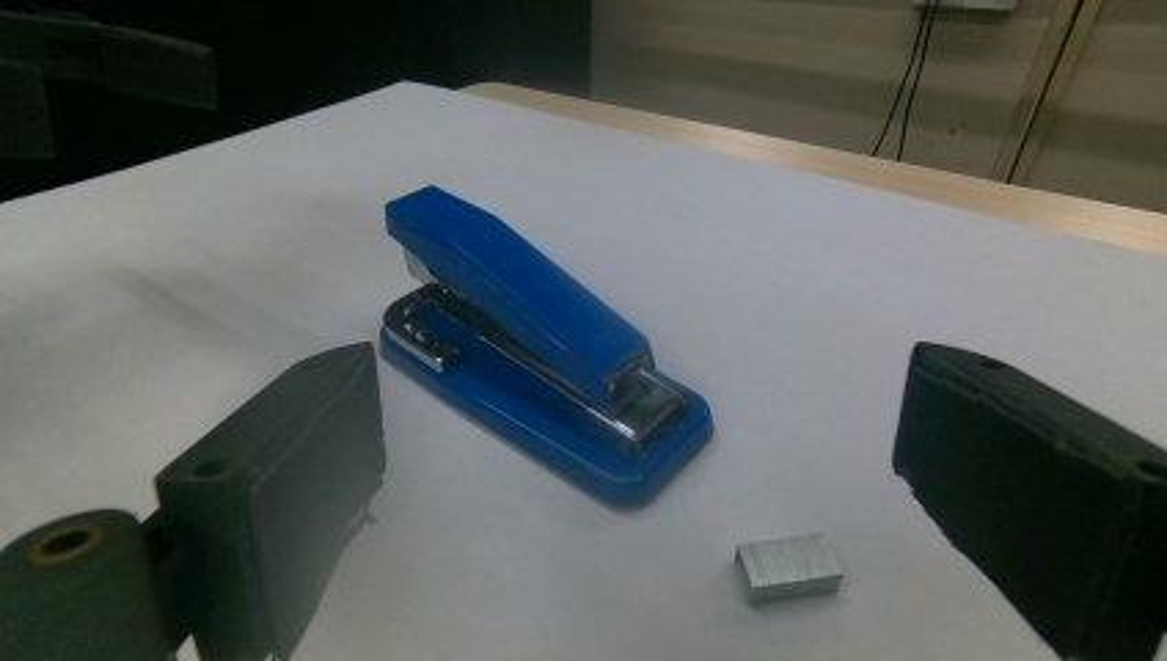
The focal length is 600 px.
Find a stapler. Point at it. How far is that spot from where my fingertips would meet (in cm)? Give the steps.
Where the fingertips would meet: pixel (629, 364), depth ≈ 11.2 cm
Stapler: pixel (499, 334), depth ≈ 20.9 cm
Forward = object depth − fingertip depth = 20.9 − 11.2 = 9.7 cm
Right of the fingertips ≈ -3.8 cm
Down from the fingertips ≈ -0.5 cm
Straight-line distance = √(forward² + right² + down²) = √(9.7² + (-3.8)² + (-0.5)²) = 10.4 cm
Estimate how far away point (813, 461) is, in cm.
18.8
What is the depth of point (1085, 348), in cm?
22.3
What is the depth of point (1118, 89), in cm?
108.5
